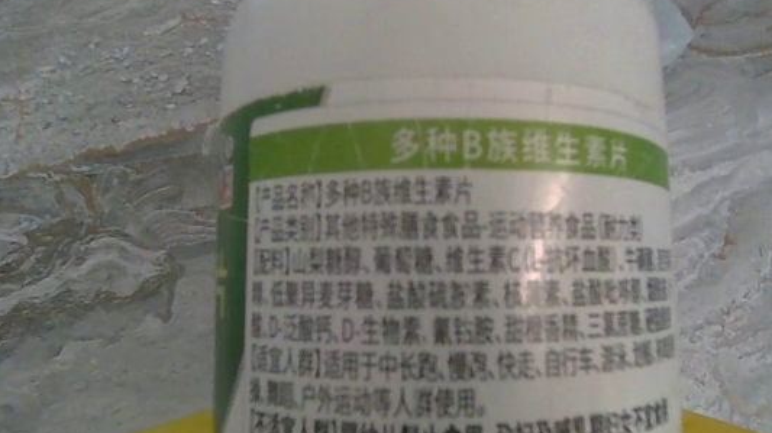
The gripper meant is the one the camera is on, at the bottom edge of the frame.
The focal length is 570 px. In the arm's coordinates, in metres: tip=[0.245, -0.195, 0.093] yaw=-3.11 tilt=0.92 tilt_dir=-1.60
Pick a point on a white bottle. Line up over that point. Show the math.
White bottle: pixel (451, 225)
Spot straight below the gripper: (451, 424)
Offset right in the image ≈ -0.006 m
Offset up in the image ≈ 0.007 m
Image right, in the arm's axes = (cos(yaw), sin(yaw)) = (cos(-3.11), sin(-3.11)) = (-1.000, -0.032)
Image up, in the arm's axes = (-sin(yaw), cos(yaw)) = (0.032, -1.000)
Move = offset right × image right + offset up × image up = -0.006 × (-1.000, -0.032) + 0.007 × (0.032, -1.000) = (0.006, -0.007) m
Goal = tip + move = (0.245, -0.195) + (0.006, -0.007) = (0.251, -0.202) m
Length of the move = √(0.006² + (-0.007)²) = 0.009 m
Already lined up (within 0.02 m)? 0.009 < 0.02, so yes
